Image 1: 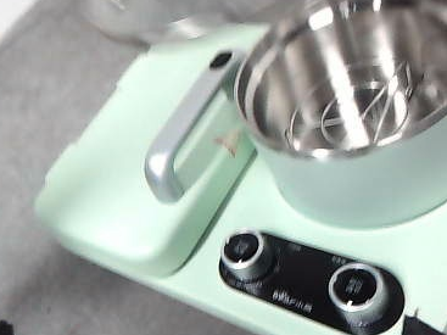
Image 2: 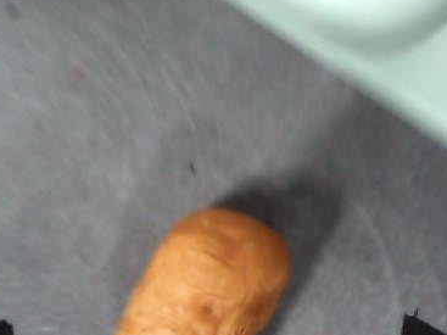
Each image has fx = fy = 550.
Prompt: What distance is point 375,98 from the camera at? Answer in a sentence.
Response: The range from the camera to point 375,98 is 22.3 cm.

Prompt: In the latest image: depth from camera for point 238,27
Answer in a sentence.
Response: As far as I can tell, point 238,27 is 23.2 cm from the camera.

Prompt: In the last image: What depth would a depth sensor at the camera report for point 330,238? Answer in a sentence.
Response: Point 330,238 has a depth from the camera of 22.4 cm.

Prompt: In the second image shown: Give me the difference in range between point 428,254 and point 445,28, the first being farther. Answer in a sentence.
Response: The depth of point 428,254 exceeds that of point 445,28 by 5.0 cm.

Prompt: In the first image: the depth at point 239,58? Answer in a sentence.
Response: The photo places point 239,58 at a depth of 43.3 cm.

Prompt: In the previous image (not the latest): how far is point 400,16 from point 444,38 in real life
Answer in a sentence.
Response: The 3D distance between point 444,38 and point 400,16 comes to 3.4 cm.

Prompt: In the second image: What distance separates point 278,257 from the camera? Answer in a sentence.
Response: The camera is separated from point 278,257 by 19.5 cm.

